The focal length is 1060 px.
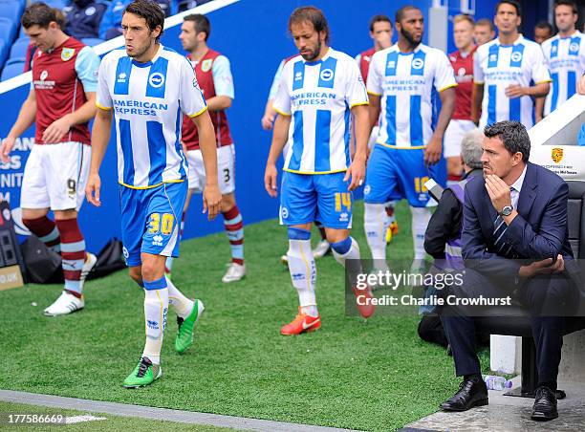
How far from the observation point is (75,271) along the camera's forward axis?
8.23 meters

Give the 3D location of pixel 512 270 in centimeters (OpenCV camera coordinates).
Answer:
(107, 26, 518)

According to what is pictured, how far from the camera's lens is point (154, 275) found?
6.11 metres

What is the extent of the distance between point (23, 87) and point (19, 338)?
3.33m

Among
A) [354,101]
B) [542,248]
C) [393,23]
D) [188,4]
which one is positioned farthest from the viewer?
[393,23]

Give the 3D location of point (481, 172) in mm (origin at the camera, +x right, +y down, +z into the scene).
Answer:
(1026, -236, 5785)

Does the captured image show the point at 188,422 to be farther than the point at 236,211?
No

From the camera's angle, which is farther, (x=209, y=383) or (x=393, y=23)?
(x=393, y=23)

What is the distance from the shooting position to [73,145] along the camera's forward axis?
819 cm

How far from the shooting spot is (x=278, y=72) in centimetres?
1078

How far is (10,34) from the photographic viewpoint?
479 inches

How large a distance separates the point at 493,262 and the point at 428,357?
4.65ft

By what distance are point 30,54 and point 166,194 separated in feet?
13.9

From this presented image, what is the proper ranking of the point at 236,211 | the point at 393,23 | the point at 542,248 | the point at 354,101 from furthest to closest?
the point at 393,23 → the point at 236,211 → the point at 354,101 → the point at 542,248

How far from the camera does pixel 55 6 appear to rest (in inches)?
498

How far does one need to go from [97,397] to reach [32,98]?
3345 millimetres

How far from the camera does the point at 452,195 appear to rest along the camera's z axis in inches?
248

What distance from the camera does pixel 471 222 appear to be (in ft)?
17.4

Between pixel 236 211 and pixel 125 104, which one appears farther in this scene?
pixel 236 211

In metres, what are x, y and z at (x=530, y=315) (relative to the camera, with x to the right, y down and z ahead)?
(1.15, 0.48, 5.15)

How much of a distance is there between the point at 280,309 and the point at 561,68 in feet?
14.0

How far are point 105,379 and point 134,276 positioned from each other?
0.67m

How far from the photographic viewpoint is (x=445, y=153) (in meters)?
11.5
